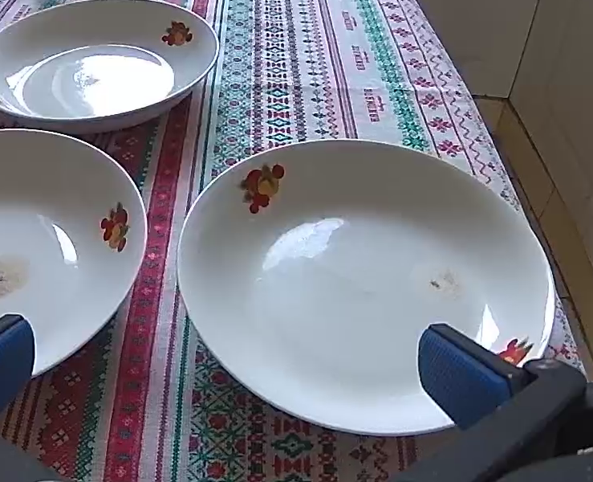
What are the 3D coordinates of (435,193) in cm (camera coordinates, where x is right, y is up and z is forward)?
(7.9, 2.6, 33.2)

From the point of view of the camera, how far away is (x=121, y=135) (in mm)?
376

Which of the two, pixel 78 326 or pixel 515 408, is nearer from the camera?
pixel 515 408

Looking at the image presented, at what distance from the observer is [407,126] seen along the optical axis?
41.1 cm

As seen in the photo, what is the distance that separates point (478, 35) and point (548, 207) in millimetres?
405

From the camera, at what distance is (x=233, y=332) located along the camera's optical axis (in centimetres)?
26.8

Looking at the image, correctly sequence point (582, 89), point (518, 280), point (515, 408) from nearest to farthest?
point (515, 408)
point (518, 280)
point (582, 89)

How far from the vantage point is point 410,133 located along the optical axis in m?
0.405

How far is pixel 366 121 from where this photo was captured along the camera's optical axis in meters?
0.416

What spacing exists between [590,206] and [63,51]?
925 mm

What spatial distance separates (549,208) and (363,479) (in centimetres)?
105.5

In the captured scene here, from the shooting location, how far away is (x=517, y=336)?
266 millimetres

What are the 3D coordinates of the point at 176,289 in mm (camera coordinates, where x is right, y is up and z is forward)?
(-59, -25, 294)

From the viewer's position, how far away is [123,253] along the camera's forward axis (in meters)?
0.280

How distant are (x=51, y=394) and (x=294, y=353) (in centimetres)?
11.0

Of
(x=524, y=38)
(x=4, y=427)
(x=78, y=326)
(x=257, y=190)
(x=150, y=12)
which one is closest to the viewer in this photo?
(x=4, y=427)

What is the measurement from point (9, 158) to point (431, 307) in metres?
0.248

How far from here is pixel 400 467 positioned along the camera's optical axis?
24.0cm

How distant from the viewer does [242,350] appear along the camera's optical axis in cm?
26.0

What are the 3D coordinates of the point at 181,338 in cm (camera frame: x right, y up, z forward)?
(-5.3, -4.6, 27.4)

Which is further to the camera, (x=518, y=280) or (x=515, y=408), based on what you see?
(x=518, y=280)

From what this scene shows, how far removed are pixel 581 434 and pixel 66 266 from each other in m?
0.263
